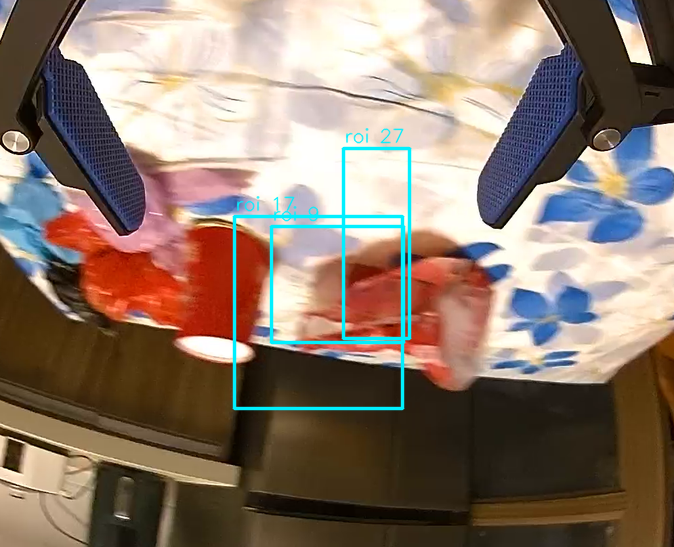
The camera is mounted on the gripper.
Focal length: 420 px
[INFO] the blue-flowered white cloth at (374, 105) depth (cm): 20.0
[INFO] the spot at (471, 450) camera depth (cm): 116.4
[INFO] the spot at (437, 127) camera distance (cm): 20.5
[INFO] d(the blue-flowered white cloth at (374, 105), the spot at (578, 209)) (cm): 14.2
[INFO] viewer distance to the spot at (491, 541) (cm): 103.5
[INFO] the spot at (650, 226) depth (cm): 22.1
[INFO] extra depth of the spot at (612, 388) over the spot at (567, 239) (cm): 66.4
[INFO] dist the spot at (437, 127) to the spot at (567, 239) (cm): 12.9
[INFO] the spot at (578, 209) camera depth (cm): 22.9
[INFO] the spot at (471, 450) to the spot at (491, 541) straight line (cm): 31.7
